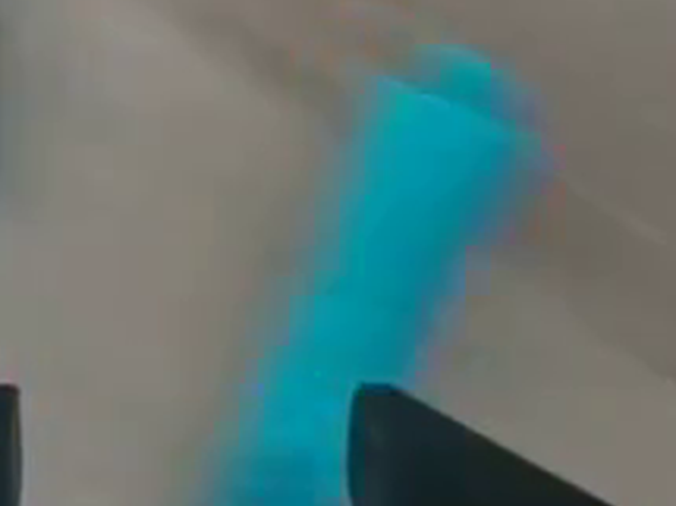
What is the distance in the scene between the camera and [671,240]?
12.9 centimetres

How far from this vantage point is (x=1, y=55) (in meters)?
0.12

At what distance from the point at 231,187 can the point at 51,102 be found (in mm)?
24

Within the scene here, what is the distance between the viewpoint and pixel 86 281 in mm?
128

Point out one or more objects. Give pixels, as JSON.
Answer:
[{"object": "teal marker", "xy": [344, 372]}]

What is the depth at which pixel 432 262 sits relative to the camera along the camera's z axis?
12.8cm

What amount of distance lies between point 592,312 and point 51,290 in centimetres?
6.6

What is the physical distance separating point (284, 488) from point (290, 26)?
0.06 metres

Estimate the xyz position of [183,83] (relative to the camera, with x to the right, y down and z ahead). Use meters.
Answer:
(-0.019, -0.020, 0.122)

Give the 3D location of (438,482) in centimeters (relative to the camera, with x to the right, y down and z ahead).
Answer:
(0.8, 1.9, 8.8)

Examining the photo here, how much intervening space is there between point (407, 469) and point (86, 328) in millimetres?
53

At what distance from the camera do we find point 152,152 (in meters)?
0.12

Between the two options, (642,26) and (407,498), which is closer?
(407,498)

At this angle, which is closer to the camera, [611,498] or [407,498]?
[407,498]

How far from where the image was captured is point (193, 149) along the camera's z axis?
124 mm

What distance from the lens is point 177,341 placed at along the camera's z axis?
0.426ft

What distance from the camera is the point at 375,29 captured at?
0.12 meters
